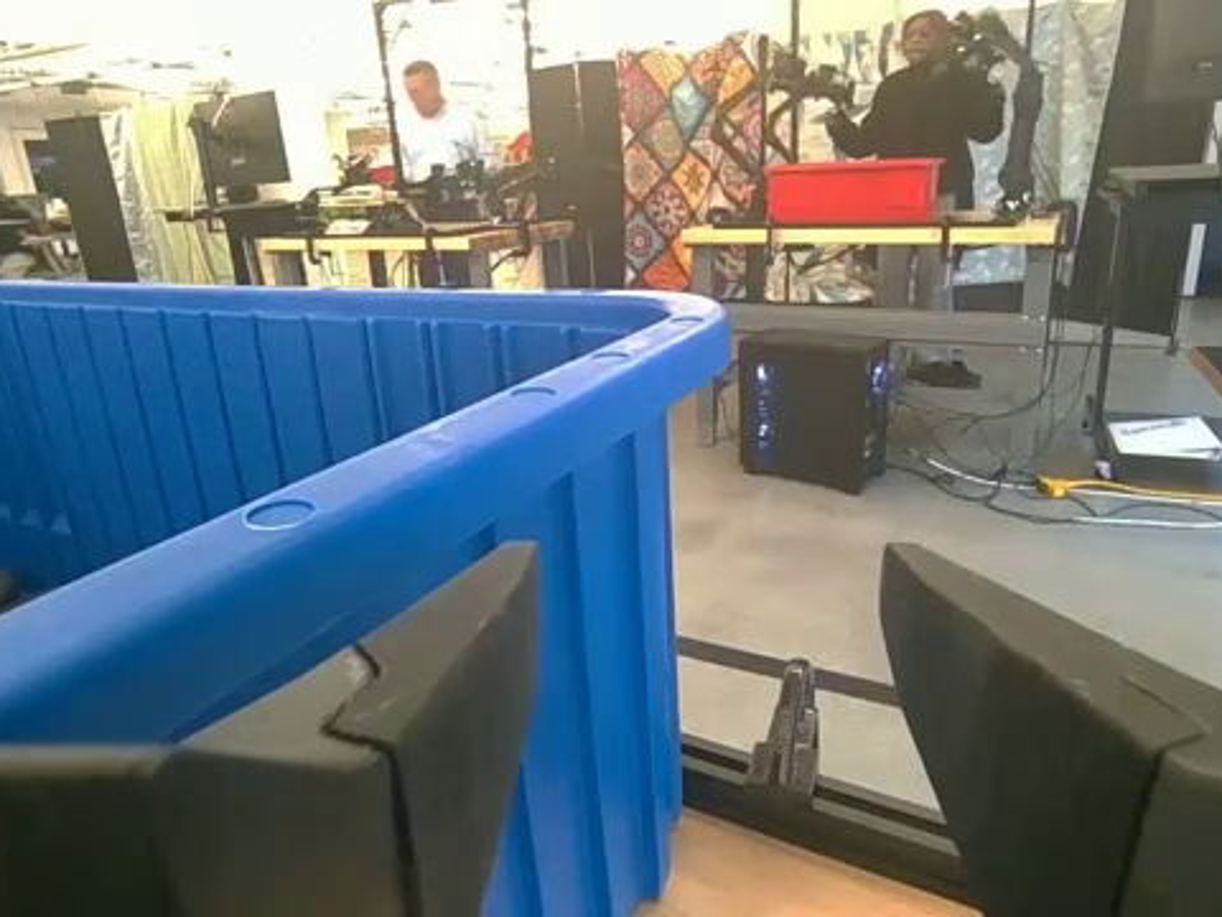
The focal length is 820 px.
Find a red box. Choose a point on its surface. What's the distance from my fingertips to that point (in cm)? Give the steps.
Where the fingertips would meet: at (716, 595), depth ~ 10.9 cm
Red box: at (882, 189), depth ~ 264.5 cm
Forward = object depth - fingertip depth = 264.5 - 10.9 = 253.6 cm
Right of the fingertips ~ 78.6 cm
Down from the fingertips ~ -88.0 cm
Total distance = sqrt(forward**2 + right**2 + down**2) = sqrt(253.6**2 + 78.6**2 + (-88.0)**2) = 279.7 cm
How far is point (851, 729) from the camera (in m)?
1.633
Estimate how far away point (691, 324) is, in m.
0.233
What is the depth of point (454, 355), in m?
0.309
